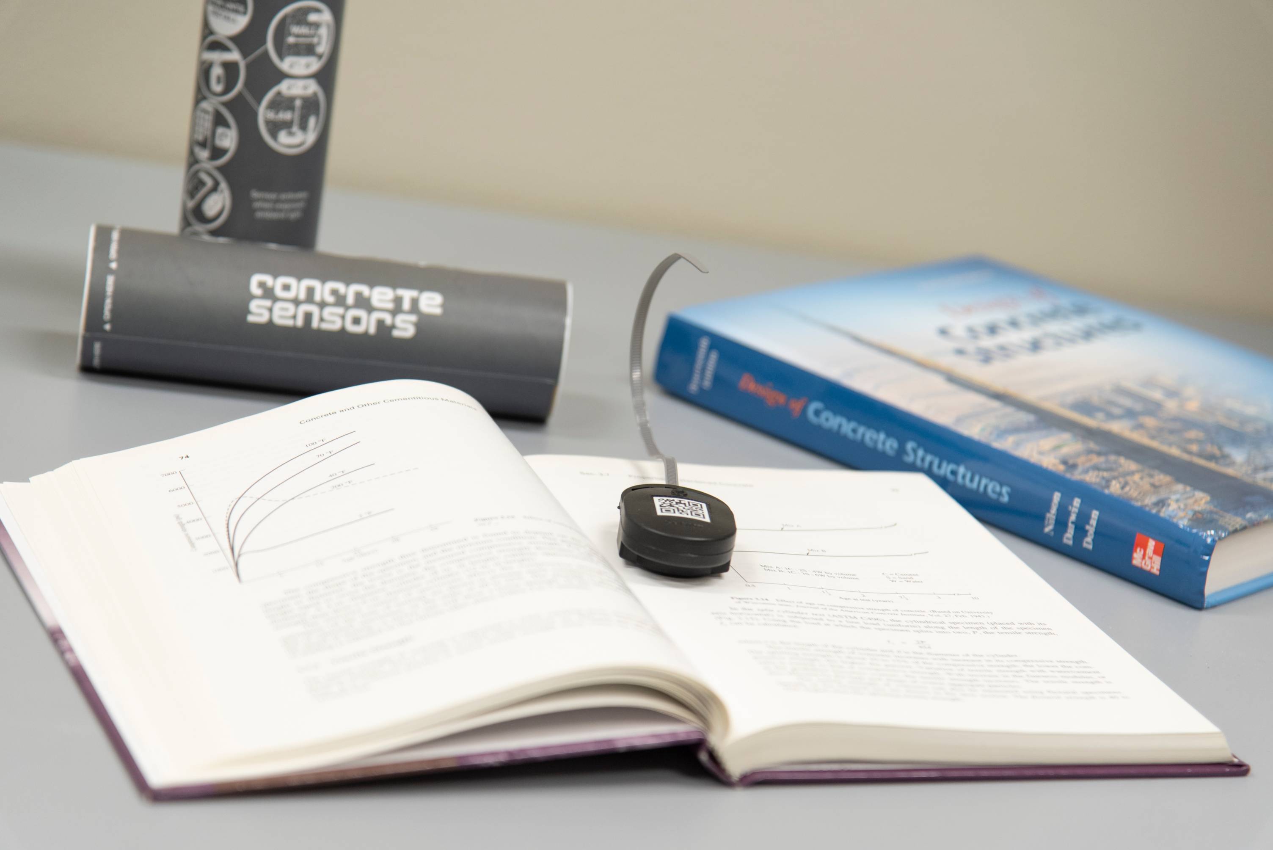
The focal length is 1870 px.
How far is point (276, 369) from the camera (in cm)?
64.2
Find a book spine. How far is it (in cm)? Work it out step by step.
Pixel: (935, 457)
Endpoints: (659, 350), (1206, 575)
Span in pixels = √((1206 − 659)² + (575 − 350)²) = 591 px
True span ≈ 20.6 cm
Distance = focal length × true span / span in pixels = 1870 × 20.6 / 591 = 65.2 cm
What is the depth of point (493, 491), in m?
0.513
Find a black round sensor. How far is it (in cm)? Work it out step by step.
Pixel: (667, 505)
Endpoints: (654, 269), (680, 577)
Span in pixels = √((680 − 654)² + (577 − 269)²) = 309 px
True span ≈ 8.7 cm
Distance = focal length × true span / span in pixels = 1870 × 8.7 / 309 = 52.7 cm
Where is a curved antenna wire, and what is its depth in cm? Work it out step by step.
Pixel: (638, 360)
Endpoints: (663, 258), (666, 482)
Span in pixels = √((666 − 663)² + (482 − 258)²) = 224 px
True span ≈ 7.4 cm
Distance = focal length × true span / span in pixels = 1870 × 7.4 / 224 = 61.8 cm
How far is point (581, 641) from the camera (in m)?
0.456
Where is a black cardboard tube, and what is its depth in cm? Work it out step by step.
Pixel: (316, 320)
Endpoints: (87, 296), (564, 343)
Span in pixels = √((564 − 87)² + (343 − 296)²) = 479 px
True span ≈ 16.5 cm
Distance = focal length × true span / span in pixels = 1870 × 16.5 / 479 = 64.4 cm
